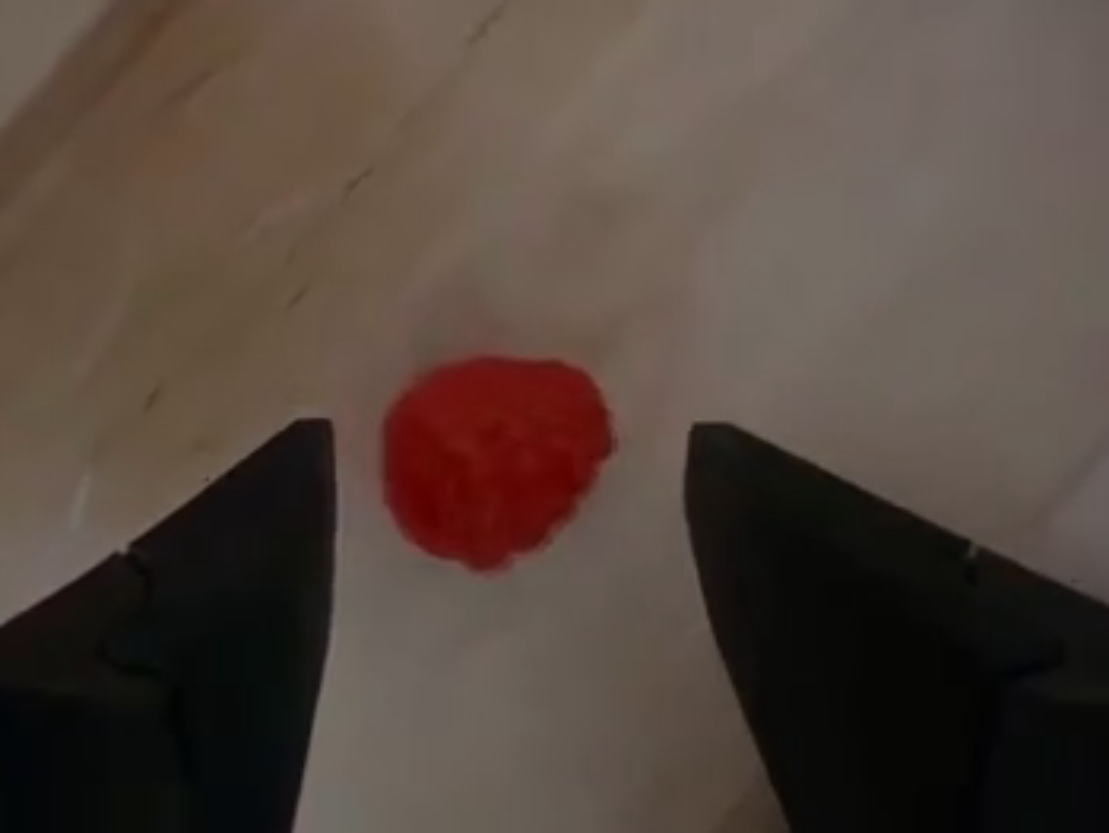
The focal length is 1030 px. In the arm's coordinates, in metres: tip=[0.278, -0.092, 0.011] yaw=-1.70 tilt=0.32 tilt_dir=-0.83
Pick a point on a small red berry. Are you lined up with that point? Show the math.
Small red berry: pixel (495, 457)
Going straight down, the gripper lands at: (507, 474)
Error right in the picture ≈ -0.001 m
Error up in the picture ≈ 0.002 m
Picture right, in the arm's axes = (cos(yaw), sin(yaw)) = (cos(-1.70), sin(-1.70)) = (-0.129, -0.992)
Picture up, in the arm's axes = (-sin(yaw), cos(yaw)) = (0.992, -0.129)
Move = error right · picture right + error up · picture up = -0.001 · (-0.129, -0.992) + 0.002 · (0.992, -0.129) = (0.002, 0.001) m
Goal = tip + move = (0.278, -0.092) + (0.002, 0.001) = (0.280, -0.091) m
Distance to move = √(0.002² + 0.001²) = 0.002 m
Lined up (within 0.02 m)? 0.002 < 0.02, so yes
